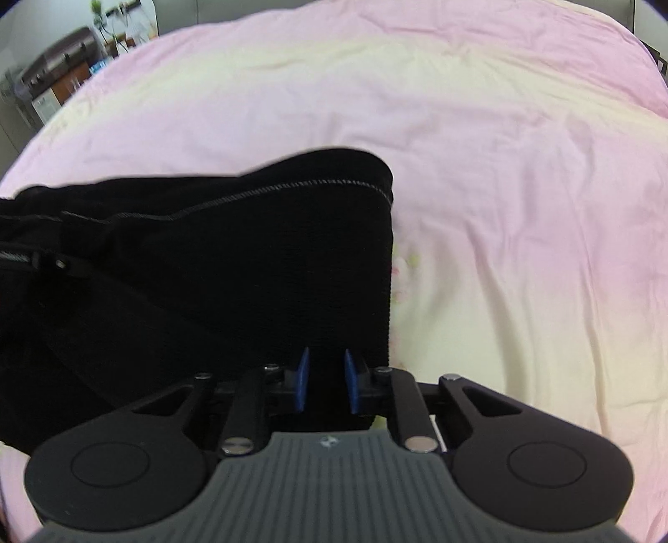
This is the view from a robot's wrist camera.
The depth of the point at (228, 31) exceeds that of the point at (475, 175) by 13.5 inches.
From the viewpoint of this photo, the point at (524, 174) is 9.1 inches away.
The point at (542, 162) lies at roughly 9.2 inches from the camera.
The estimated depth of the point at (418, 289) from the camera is 7.6 inches.
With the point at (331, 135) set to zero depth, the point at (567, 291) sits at -4.4 inches.
